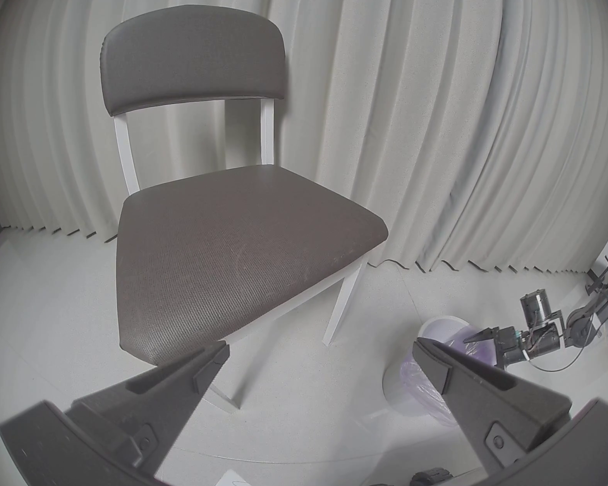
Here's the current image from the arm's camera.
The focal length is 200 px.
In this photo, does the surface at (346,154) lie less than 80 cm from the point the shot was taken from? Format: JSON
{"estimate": true}

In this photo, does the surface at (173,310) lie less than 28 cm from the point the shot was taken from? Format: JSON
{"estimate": true}

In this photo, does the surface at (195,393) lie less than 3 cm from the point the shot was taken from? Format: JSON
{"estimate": false}

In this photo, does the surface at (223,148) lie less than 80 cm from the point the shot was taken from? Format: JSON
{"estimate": true}

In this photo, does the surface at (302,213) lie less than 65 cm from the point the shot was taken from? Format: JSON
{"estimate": true}

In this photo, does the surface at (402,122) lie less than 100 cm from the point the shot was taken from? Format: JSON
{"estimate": true}

